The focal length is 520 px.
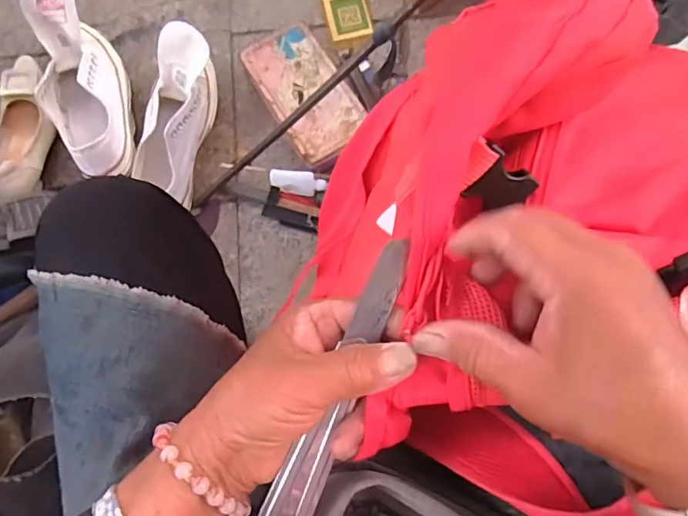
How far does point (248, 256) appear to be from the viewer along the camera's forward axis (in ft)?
2.507

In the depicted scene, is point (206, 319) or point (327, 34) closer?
point (206, 319)

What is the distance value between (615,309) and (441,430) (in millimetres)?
162

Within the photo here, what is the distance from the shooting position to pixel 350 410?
0.259 metres

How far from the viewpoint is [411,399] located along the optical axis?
0.249 meters

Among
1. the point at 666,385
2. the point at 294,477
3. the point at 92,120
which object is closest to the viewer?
the point at 666,385

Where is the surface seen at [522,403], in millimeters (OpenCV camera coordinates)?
(72, 59, 208)

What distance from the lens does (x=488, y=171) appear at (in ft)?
0.856

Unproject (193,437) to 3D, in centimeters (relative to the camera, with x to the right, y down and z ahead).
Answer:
(-7.1, 8.5, 24.2)

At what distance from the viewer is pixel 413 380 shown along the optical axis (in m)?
0.247

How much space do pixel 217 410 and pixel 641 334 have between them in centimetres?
18.1

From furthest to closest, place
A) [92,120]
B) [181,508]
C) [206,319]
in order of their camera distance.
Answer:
1. [92,120]
2. [206,319]
3. [181,508]

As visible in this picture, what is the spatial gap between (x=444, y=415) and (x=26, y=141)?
0.765m

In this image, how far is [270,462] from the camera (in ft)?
0.831

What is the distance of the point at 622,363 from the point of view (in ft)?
0.610

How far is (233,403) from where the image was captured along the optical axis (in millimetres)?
239

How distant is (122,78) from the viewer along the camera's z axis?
0.783 m

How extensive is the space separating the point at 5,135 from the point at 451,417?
79.4 centimetres

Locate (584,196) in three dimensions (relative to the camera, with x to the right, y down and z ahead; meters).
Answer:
(0.130, -0.033, 0.284)

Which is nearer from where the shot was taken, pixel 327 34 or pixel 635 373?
pixel 635 373

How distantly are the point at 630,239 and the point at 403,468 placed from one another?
0.604ft

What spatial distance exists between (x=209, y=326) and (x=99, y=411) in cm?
8.7

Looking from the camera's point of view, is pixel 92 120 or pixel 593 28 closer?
pixel 593 28
